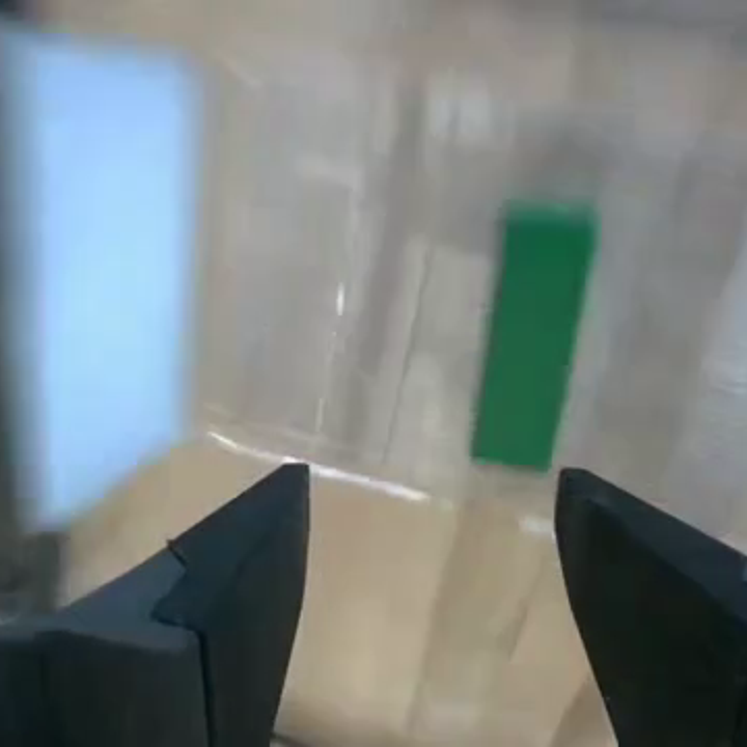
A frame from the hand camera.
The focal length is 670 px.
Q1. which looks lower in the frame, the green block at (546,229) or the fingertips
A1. the fingertips

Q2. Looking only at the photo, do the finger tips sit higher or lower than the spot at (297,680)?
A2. higher

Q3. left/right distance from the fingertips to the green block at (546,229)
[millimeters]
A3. right by 38

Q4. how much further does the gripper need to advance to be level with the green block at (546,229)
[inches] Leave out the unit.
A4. 3.9

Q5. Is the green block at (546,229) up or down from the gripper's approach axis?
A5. up

